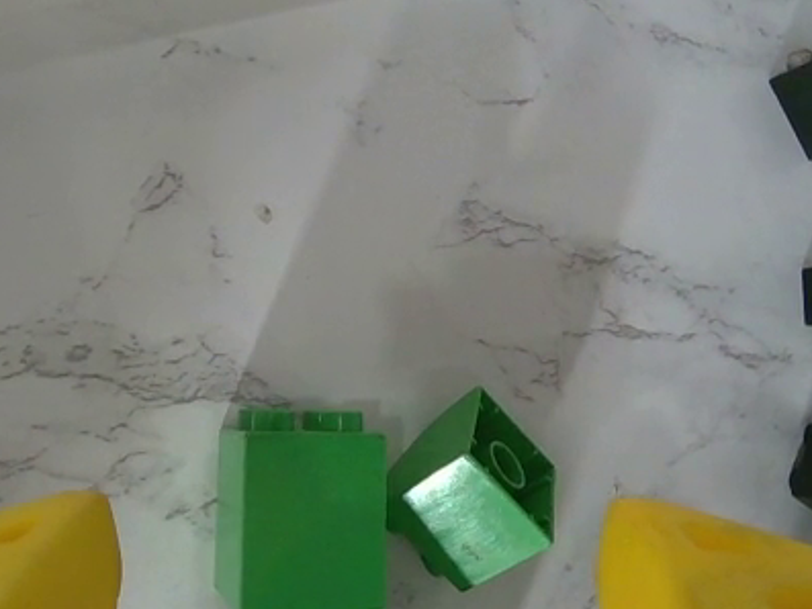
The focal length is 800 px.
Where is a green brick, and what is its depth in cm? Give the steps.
Location: (469, 493)
Edges: (418, 439), (529, 556)
Size in the image = sqrt((529 - 418)**2 + (556 - 439)**2) = 161 px
Real size ~ 3.9 cm
Depth = focal length * real size / size in the image = 800 * 3.9 / 161 = 19.4 cm
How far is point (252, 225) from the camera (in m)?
0.205
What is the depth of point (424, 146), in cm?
22.5
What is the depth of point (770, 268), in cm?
26.0
